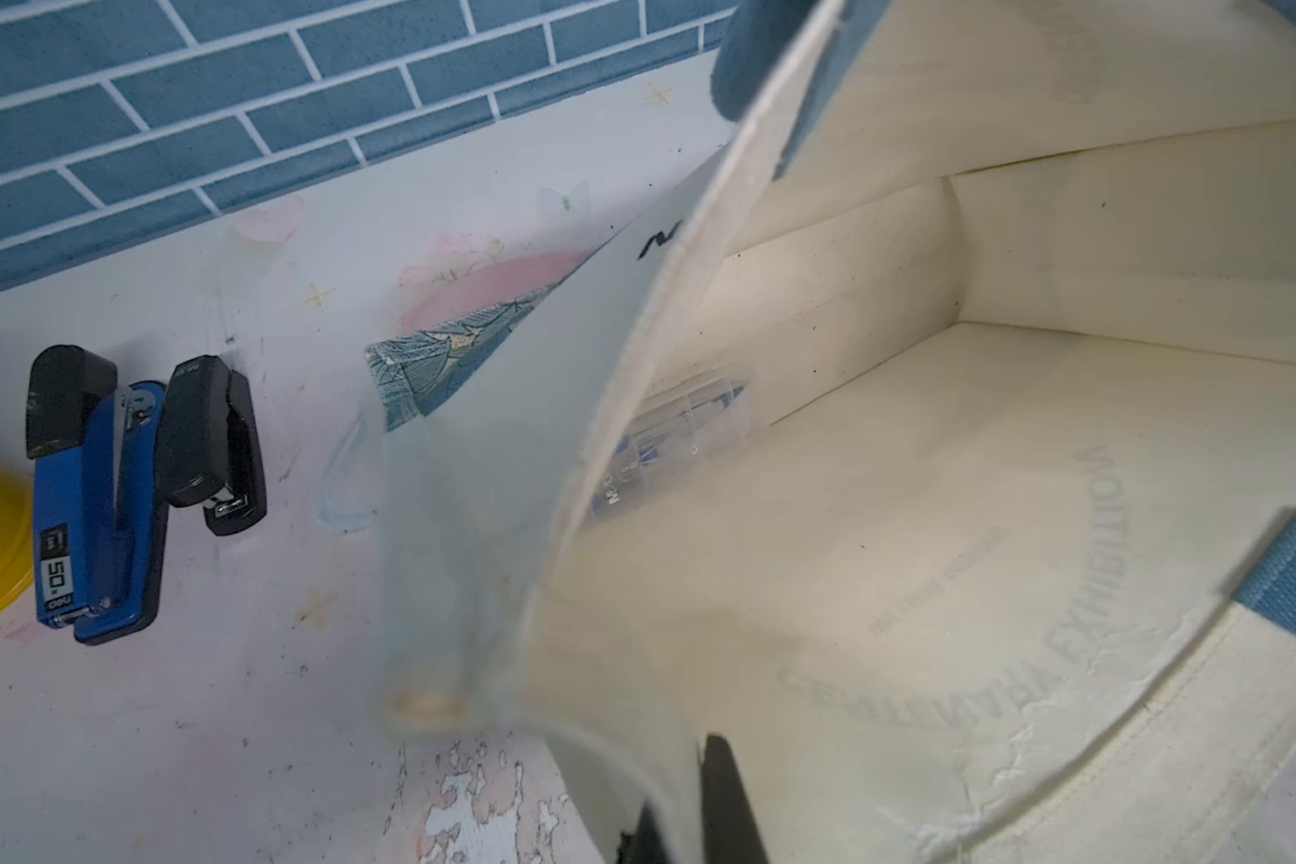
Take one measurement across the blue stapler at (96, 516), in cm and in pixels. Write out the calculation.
True size ≈ 15.3 cm
Edges: (95, 354), (97, 643)
Size in pixels = √((97 − 95)² + (643 − 354)²) = 289 px
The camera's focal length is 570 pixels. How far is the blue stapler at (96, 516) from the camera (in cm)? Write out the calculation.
Distance from the camera = focal length × true size / size in pixels = 570 × 15.3 / 289 = 30.2 cm
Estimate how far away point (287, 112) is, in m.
0.464
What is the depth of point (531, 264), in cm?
43.4
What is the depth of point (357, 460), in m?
0.358
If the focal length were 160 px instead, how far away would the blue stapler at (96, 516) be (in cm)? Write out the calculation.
Distance from the camera = focal length × true size / size in pixels = 160 × 15.3 / 289 = 8.5 cm
